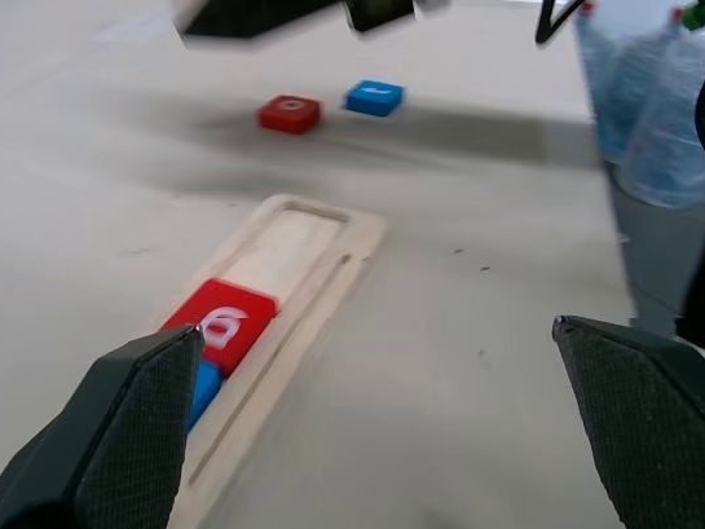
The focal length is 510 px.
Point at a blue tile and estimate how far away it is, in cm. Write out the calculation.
Location: (374, 96)
Edges: (347, 94), (402, 102)
Span in pixels = √((402 − 347)² + (102 − 94)²) = 56 px
Real span ≈ 3.6 cm
Depth = focal length × real span ÷ span in pixels = 510 × 3.6 ÷ 56 = 32.8 cm
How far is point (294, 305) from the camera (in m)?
0.194
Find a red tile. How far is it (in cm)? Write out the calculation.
Location: (290, 111)
Edges: (260, 108), (318, 120)
Span in pixels = √((318 − 260)² + (120 − 108)²) = 59 px
Real span ≈ 3.6 cm
Depth = focal length × real span ÷ span in pixels = 510 × 3.6 ÷ 59 = 31.1 cm
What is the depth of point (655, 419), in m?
0.072
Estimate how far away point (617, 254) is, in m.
0.224
